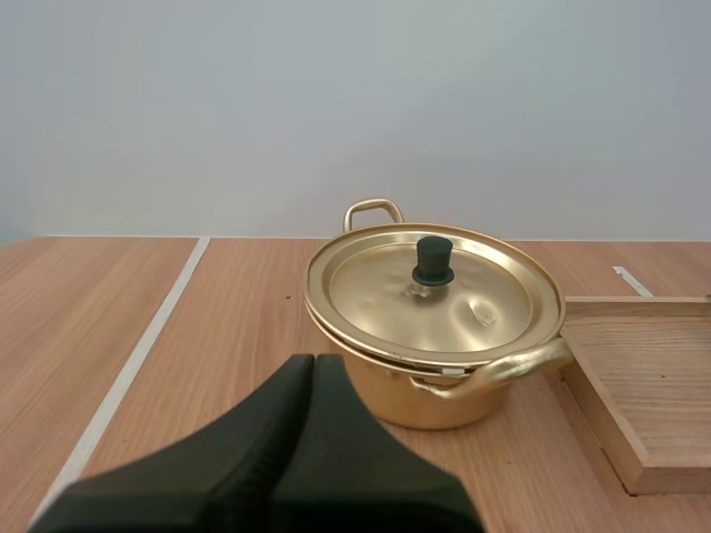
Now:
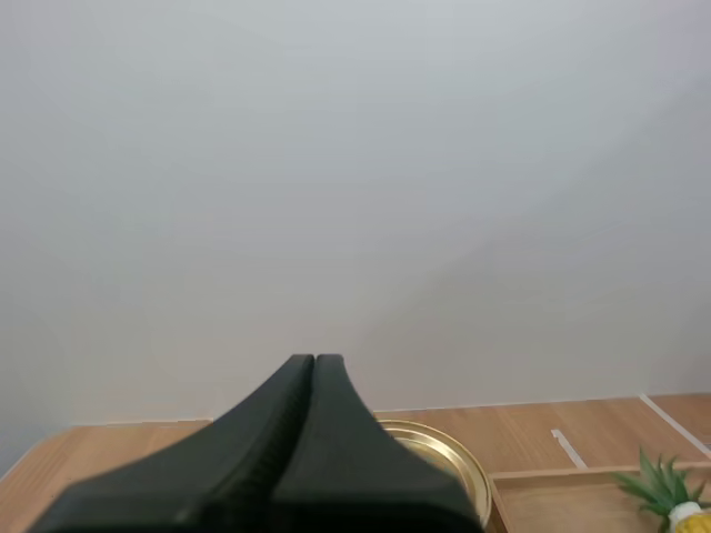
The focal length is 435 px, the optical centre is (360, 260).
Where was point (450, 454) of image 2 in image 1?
[504, 260]
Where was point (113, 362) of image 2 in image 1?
[76, 155]
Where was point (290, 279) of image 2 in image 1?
[298, 45]
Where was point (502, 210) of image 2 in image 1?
out of view
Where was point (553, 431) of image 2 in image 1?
[616, 268]
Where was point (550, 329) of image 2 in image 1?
[629, 143]
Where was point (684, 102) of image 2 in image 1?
out of view
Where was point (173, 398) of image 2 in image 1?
[155, 206]
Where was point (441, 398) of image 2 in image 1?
[479, 226]
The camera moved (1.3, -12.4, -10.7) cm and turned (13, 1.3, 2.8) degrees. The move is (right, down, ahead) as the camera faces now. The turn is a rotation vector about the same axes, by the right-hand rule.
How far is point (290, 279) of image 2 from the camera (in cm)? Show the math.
In image 1: (298, 45)
Lens distortion: small
Without the rotation = (298, 45) rotated by (-13, -1.3, -2.8) degrees = (286, 160)
Shift in y = 160 − 279 = -119 px
Pixels from centre = 160 − 260 = -100 px
Depth = (focal length × move down − pixels from centre × move ahead) ÷ shift = (435 × (-12.4) − (-100) × (-10.7)) ÷ (-119) = (-5394 − 1070) ÷ (-119) = -6464 ÷ (-119) = 54.3 cm
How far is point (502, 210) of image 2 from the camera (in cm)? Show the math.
In image 1: out of view, so can't triangulate
Estimated depth ≈ 52.4 cm
